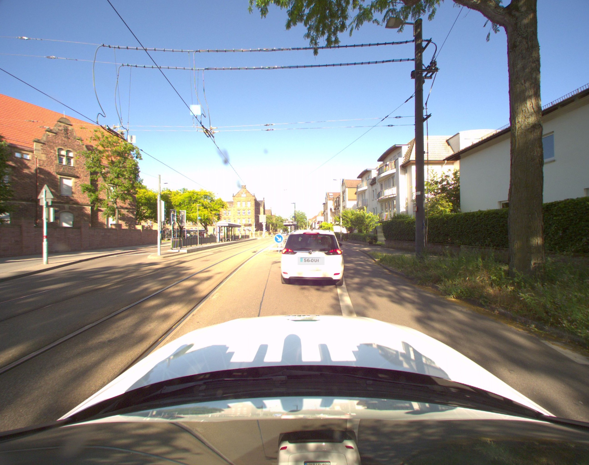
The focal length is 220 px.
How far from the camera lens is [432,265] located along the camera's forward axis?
626cm

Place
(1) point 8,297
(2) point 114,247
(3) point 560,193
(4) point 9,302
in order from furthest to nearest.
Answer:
(2) point 114,247 > (3) point 560,193 > (1) point 8,297 > (4) point 9,302

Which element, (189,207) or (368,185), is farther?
(189,207)

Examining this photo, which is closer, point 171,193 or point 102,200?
point 102,200

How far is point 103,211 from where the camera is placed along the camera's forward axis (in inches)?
1364

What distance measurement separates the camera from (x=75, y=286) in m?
6.96

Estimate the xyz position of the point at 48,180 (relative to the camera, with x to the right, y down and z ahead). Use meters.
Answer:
(-33.10, -6.64, 29.18)

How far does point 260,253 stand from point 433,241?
1133cm

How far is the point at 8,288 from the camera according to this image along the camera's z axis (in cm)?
676

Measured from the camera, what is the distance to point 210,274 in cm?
820

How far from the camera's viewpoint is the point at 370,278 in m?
7.28

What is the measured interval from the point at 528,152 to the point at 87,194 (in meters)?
41.3

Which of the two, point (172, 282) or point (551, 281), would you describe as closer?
point (551, 281)

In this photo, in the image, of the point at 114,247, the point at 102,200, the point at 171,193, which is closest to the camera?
the point at 114,247

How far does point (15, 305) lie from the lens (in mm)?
5180

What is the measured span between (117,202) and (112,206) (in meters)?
5.82

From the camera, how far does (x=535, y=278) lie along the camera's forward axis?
14.5 feet

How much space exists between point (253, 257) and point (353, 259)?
613 centimetres

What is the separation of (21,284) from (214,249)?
14.5m

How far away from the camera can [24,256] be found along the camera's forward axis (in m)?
14.9

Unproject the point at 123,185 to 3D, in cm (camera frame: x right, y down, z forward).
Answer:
(-2459, -632, 3085)

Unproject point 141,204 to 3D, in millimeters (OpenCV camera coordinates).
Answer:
(-38741, -6615, 54326)

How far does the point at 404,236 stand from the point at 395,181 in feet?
39.7
